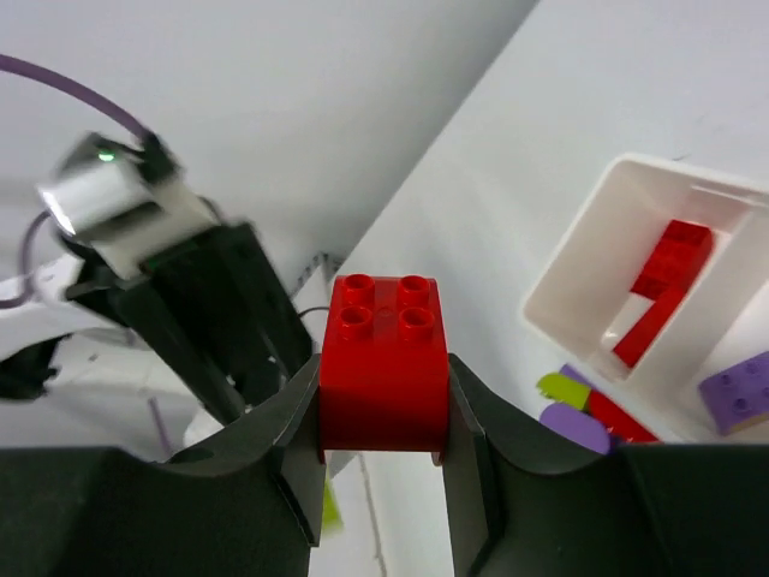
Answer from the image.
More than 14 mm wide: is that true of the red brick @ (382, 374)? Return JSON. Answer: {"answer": true}
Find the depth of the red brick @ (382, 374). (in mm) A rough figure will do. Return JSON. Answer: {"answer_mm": 114}
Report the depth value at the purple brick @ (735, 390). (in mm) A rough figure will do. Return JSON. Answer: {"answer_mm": 289}
